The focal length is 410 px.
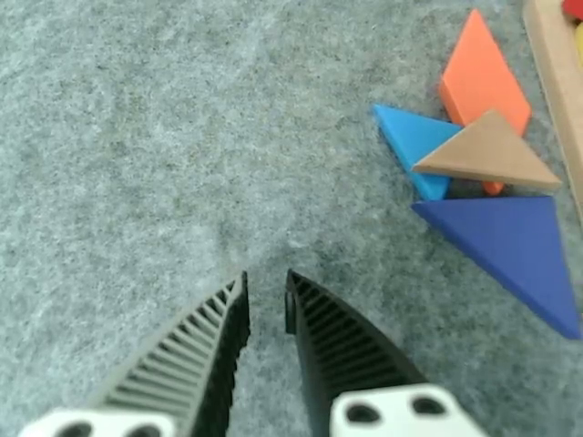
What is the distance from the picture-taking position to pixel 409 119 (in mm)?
152

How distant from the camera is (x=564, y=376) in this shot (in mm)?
133

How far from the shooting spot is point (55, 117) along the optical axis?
6.86 inches

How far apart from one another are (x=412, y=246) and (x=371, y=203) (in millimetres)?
21

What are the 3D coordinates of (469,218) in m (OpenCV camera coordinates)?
(0.061, 0.000, 0.140)

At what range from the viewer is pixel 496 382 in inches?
5.28

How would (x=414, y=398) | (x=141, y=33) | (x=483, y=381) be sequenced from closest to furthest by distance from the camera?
1. (x=414, y=398)
2. (x=483, y=381)
3. (x=141, y=33)

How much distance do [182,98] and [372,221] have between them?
0.093m

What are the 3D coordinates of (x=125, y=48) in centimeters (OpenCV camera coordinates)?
(-7.2, -7.5, 18.0)

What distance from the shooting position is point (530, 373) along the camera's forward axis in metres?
0.134

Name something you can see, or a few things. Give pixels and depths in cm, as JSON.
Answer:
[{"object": "light blue triangle", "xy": [410, 137], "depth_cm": 15.0}, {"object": "tan triangle", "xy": [487, 154], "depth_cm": 14.0}, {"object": "dark blue triangle", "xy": [511, 241], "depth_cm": 13.9}]

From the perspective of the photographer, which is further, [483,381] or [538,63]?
[538,63]

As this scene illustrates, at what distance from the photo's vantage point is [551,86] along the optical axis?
0.159 meters

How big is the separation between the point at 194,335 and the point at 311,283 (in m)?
0.038

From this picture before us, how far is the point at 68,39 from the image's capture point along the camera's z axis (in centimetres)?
18.5

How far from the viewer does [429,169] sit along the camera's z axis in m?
0.144

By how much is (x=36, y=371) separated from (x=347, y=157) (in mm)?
137

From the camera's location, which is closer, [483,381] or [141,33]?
[483,381]
